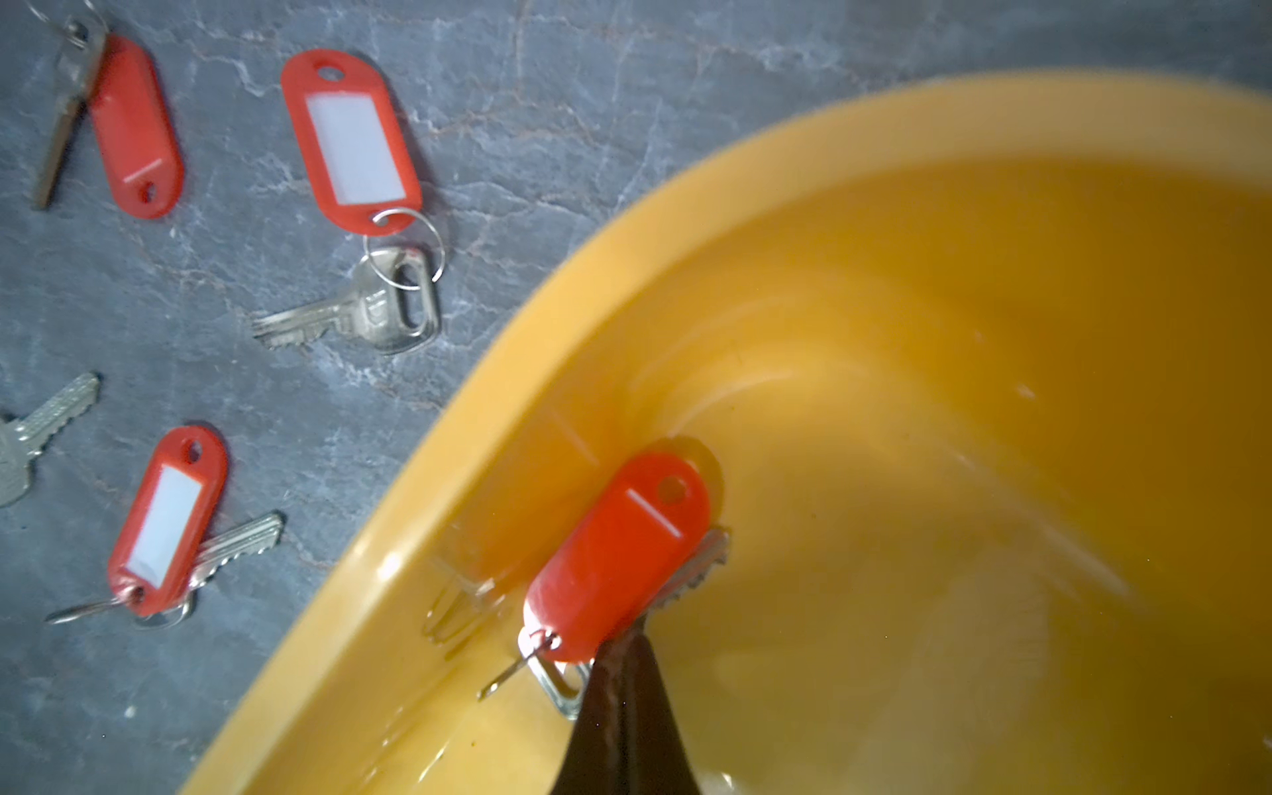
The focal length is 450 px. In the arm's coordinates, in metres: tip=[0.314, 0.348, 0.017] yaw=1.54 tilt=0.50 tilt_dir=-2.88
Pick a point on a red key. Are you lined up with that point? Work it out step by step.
Red key: at (152, 558)
Spot straight below the gripper: (626, 649)
Gap right in the image ~ -0.128 m
Gap up in the image ~ 0.009 m
Image right, in the arm's axes = (cos(yaw), sin(yaw)) = (cos(1.54), sin(1.54)) = (0.031, 1.000)
Image up, in the arm's axes = (-sin(yaw), cos(yaw)) = (-1.000, 0.031)
Move = gap right * image right + gap up * image up = -0.128 * (0.031, 1.000) + 0.009 * (-1.000, 0.031) = (-0.013, -0.128) m
Goal = tip + move = (0.314, 0.348) + (-0.013, -0.128) = (0.301, 0.220) m
Length of the move = sqrt((-0.013)**2 + (-0.128)**2) = 0.129 m
Lined up (within 0.02 m)? 0.129 >= 0.02, so no
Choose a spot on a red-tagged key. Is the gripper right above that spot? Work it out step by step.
Red-tagged key: at (346, 128)
Spot straight below the gripper: (626, 649)
Gap right in the image ~ -0.066 m
Gap up in the image ~ 0.109 m
Image right, in the arm's axes = (cos(yaw), sin(yaw)) = (cos(1.54), sin(1.54)) = (0.031, 1.000)
Image up, in the arm's axes = (-sin(yaw), cos(yaw)) = (-1.000, 0.031)
Move = gap right * image right + gap up * image up = -0.066 * (0.031, 1.000) + 0.109 * (-1.000, 0.031) = (-0.111, -0.063) m
Goal = tip + move = (0.314, 0.348) + (-0.111, -0.063) = (0.203, 0.285) m
Length of the move = sqrt((-0.111)**2 + (-0.063)**2) = 0.128 m
Lined up (within 0.02 m)? 0.128 >= 0.02, so no
